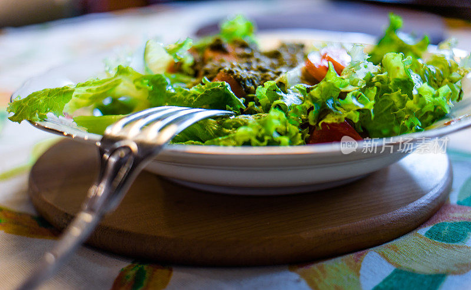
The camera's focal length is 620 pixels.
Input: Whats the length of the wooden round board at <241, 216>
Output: approximately 8.8 inches
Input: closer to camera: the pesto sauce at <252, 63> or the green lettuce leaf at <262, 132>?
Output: the green lettuce leaf
